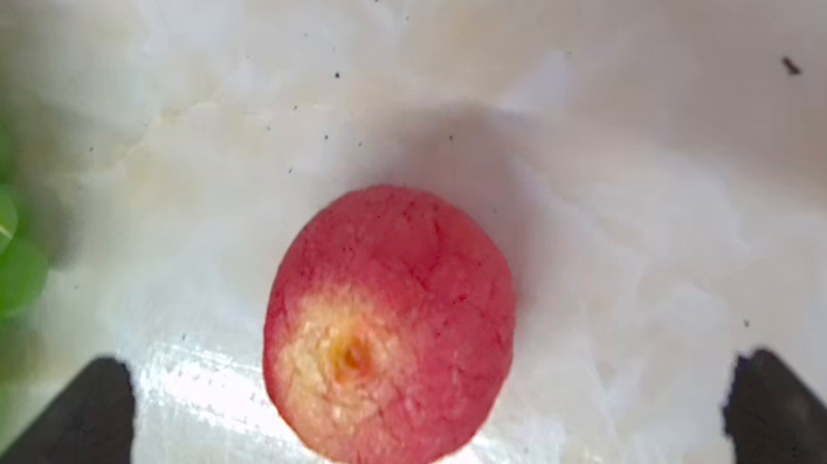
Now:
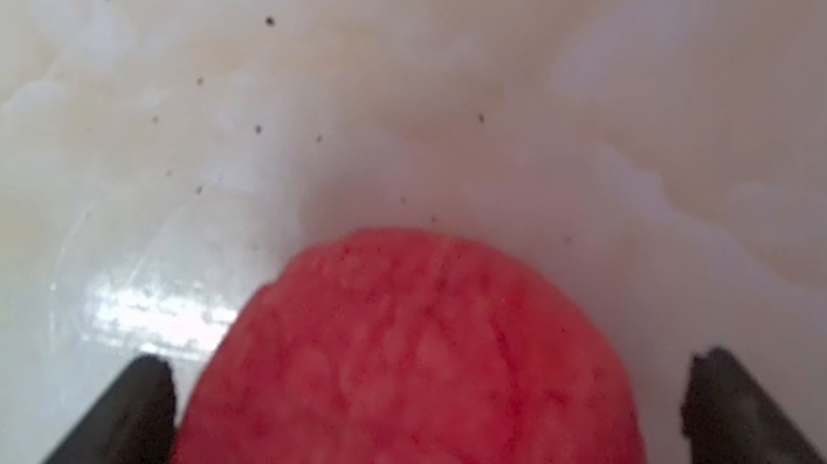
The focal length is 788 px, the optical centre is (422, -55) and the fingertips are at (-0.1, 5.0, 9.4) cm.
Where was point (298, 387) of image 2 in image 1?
[338, 237]
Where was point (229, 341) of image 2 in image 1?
[308, 225]
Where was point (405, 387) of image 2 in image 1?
[387, 237]
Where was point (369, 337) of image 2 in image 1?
[373, 218]
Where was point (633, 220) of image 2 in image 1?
[531, 201]
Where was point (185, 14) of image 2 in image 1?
[291, 68]
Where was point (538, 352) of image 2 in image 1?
[455, 237]
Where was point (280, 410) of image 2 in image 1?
[329, 245]
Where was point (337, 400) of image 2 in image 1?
[356, 240]
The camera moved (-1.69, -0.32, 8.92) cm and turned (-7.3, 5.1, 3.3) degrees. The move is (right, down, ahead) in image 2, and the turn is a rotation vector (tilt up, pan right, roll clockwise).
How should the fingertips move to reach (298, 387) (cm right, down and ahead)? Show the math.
Same point in image 1: (338, 237)
Lens distortion: small
Corrected for the turn = (338, 237) rotated by (7.3, -5.1, -3.3) degrees = (285, 136)
Disparity in y = 136 - 387 = -251 px
Pixels from centre = 136 - (-55) = 191 px
Depth = (focal length · move down - pixels from centre · move ahead) / disparity = (788 · (-0.32) - 191 · 8.92) / (-251) = (-252.16 - 1703.72) / (-251) = -1955.88 / (-251) = 7.8 cm
Right of the camera ≈ -1.2 cm
Down from the camera ≈ 4.1 cm
From the fingertips = (right, down, depth) - fingertips = (-1.2, 4.1, 7.8) - (-0.1, 5.0, 9.4) = (-1.1, -0.9, -1.6) cm
Would the fingertips close on that exact spot? maybe
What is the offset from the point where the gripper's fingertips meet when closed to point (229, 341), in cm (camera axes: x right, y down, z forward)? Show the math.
Same point in image 1: (308, 225)
Lens distortion: small
Corrected for the turn = (308, 225) rotated by (7.3, -5.1, -3.3) degrees = (254, 128)
Disparity in y = 128 - 341 = -213 px
Pixels from centre = 128 - (-55) = 183 px
Depth = (focal length · move down - pixels from centre · move ahead) / disparity = (788 · (-0.32) - 183 · 8.92) / (-213) = (-252.16 - 1632.36) / (-213) = -1884.52 / (-213) = 8.8 cm
Right of the camera ≈ -2.2 cm
Down from the camera ≈ 4.2 cm
From the fingertips = (right, down, depth) - fingertips = (-2.2, 4.2, 8.8) - (-0.1, 5.0, 9.4) = (-2.1, -0.8, -0.6) cm
Would the fingertips close on that exact spot? maybe
